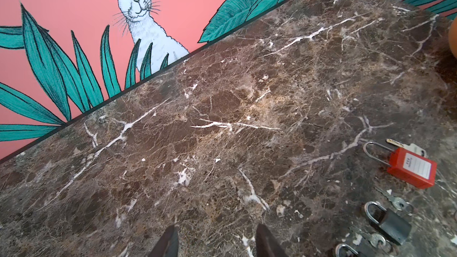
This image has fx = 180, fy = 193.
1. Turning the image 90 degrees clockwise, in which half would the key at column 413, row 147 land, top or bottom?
bottom
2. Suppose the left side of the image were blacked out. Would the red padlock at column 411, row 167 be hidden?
no
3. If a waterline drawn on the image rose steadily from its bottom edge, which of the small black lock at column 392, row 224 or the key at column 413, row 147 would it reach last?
the key
